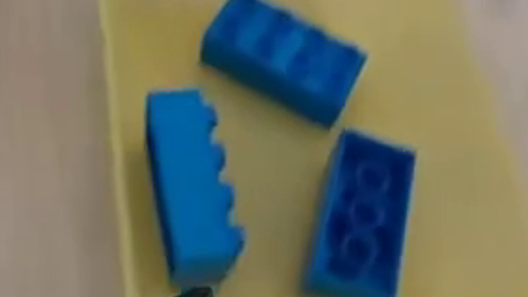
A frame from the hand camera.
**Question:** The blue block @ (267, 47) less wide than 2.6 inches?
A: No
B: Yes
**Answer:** B

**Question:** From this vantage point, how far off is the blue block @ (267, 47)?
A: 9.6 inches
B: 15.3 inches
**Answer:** A

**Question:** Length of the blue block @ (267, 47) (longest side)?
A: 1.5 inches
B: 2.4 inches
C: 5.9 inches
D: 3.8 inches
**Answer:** B

